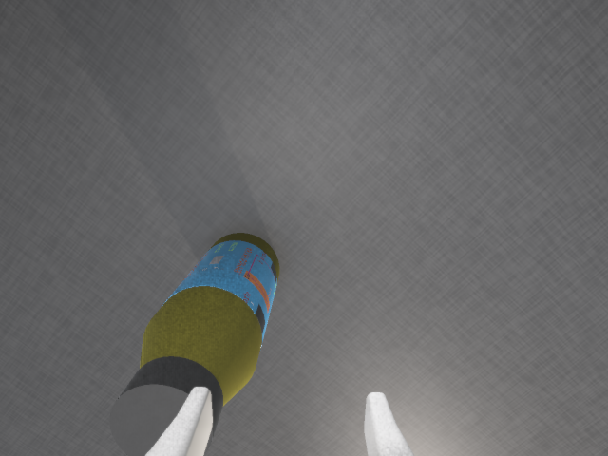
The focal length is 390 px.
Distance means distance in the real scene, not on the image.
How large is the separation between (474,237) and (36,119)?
0.249 metres

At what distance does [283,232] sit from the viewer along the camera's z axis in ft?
0.727

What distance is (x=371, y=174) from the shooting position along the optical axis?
8.28 inches

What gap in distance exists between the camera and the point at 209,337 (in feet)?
0.427

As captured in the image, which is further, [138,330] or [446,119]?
[138,330]

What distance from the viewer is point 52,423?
0.873 feet

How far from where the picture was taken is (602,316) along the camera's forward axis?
228mm

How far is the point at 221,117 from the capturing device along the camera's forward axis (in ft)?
0.673

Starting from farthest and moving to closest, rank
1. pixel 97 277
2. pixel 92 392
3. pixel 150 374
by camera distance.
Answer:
pixel 92 392, pixel 97 277, pixel 150 374

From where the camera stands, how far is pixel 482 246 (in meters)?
0.219

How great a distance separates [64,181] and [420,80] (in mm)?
202

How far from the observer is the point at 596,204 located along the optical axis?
0.210 metres

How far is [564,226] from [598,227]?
18 millimetres

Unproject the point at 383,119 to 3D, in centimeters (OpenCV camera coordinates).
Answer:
(4.1, -5.7, 20.2)

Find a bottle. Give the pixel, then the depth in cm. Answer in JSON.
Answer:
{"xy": [199, 340], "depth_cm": 12.8}

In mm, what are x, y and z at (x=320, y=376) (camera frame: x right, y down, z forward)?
(11, 95, 247)

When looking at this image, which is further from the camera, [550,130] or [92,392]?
[92,392]

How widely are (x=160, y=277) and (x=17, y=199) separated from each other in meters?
0.091
